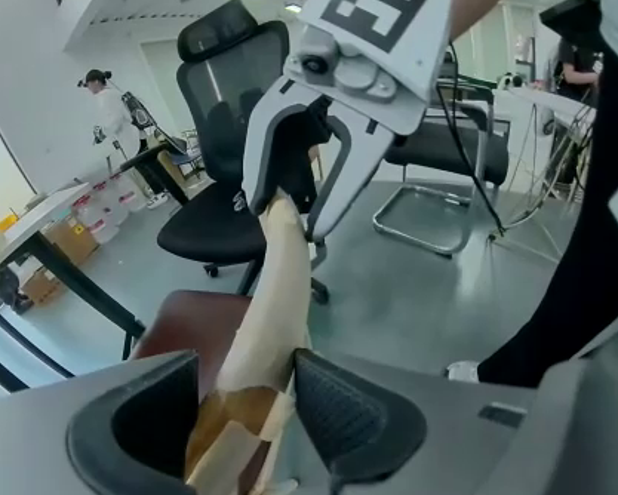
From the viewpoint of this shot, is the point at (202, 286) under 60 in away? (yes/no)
yes
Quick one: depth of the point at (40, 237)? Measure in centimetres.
30.2 cm
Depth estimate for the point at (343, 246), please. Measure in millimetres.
1133 mm
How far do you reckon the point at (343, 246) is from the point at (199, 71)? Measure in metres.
1.024 m
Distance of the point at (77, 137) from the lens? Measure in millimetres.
1559 mm
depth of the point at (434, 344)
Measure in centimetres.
72.6 cm
